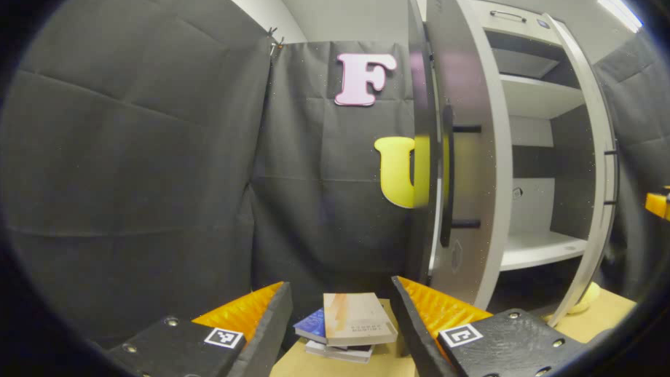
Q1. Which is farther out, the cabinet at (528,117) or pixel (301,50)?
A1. pixel (301,50)

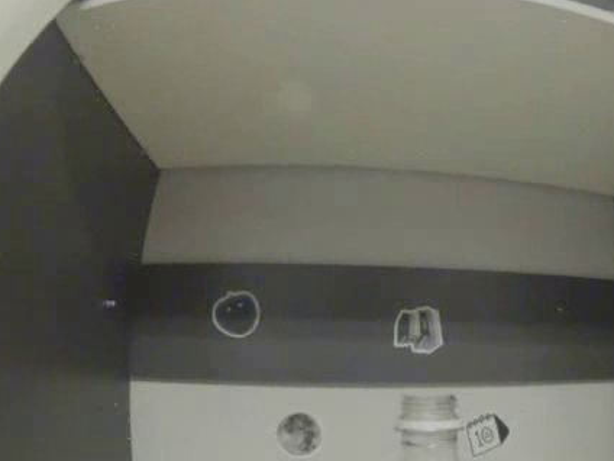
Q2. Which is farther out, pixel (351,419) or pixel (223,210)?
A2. pixel (223,210)

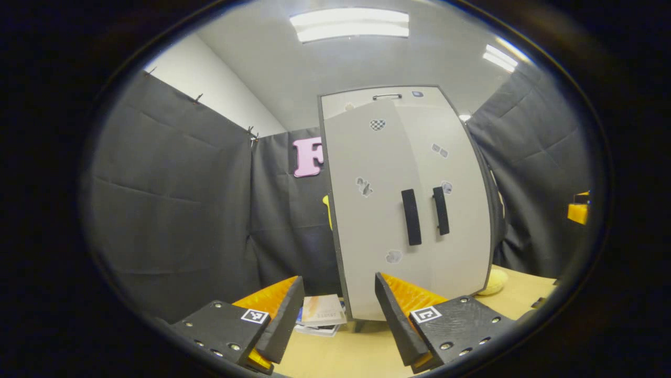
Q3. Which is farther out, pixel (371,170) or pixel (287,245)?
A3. pixel (287,245)

